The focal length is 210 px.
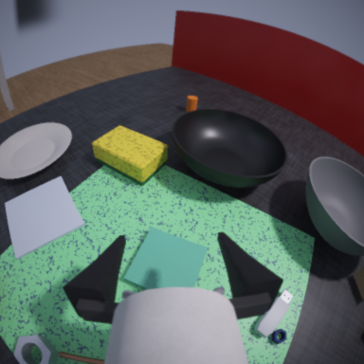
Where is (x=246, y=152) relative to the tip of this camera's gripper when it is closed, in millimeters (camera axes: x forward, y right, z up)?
(188, 109, 84)

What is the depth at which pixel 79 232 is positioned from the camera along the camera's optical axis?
0.196 meters

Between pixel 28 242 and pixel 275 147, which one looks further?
pixel 275 147

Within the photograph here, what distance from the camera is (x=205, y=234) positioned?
215mm

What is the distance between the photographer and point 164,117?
383mm

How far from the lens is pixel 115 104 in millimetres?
410

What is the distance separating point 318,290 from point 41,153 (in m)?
0.417

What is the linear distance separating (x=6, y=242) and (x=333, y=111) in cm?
69.4

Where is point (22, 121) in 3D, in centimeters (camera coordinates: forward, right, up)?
(34.3, -33.9, 13.0)

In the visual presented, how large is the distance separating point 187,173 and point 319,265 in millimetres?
209

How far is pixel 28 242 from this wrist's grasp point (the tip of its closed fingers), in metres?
0.162

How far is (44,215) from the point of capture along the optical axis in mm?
198

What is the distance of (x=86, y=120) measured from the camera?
1.170ft

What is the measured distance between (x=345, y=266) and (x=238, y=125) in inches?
10.61

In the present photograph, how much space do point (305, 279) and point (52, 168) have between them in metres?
0.352

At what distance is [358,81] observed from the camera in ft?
1.116

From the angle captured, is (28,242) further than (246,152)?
No

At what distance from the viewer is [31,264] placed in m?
0.159

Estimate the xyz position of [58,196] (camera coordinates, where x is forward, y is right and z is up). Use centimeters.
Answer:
(22.0, -14.8, -1.8)

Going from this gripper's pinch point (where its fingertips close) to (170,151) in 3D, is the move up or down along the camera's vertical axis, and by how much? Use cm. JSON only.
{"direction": "up", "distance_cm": 8.3}

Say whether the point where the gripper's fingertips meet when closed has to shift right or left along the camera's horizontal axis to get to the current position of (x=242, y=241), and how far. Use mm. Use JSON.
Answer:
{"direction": "right", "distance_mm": 73}

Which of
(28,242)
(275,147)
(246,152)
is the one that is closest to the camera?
(28,242)

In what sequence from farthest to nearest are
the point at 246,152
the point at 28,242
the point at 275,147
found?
the point at 246,152, the point at 275,147, the point at 28,242

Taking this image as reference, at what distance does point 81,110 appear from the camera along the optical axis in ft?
1.259

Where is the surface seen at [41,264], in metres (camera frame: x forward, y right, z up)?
(0.162, -0.138, -0.082)

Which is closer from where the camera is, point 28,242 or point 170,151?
point 28,242

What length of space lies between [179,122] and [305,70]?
1.336ft
